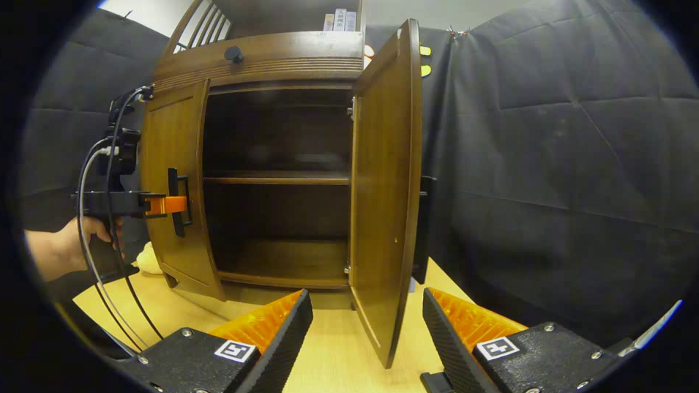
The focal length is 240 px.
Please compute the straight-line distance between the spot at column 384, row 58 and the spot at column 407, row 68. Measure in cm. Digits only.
8.4
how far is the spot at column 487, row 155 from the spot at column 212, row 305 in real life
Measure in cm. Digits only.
108.3
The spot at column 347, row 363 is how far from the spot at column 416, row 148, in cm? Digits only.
47.4
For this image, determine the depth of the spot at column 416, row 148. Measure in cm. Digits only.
19.2
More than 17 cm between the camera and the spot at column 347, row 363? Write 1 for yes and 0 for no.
1
